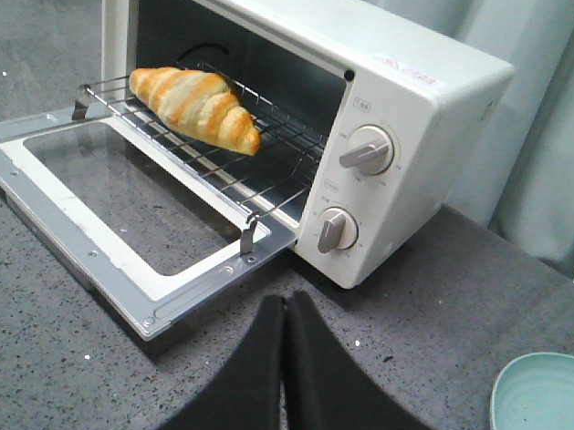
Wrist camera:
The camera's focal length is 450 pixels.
(1) I need to know: is point column 441, row 295 over 800 millimeters from the camera? Return a boolean.
Solution: False
(2) Checking: how far is point column 61, row 143 from my camera right now?
Solution: 465 millimeters
(3) Which is further into the scene, point column 259, row 369 or point column 418, row 264?
Solution: Point column 418, row 264
(4) Kindly provide the distance between point column 356, row 348 and point column 509, row 129.
Solution: 348 millimeters
(5) Point column 356, row 348 is how far from the camera?
Solution: 376 millimeters
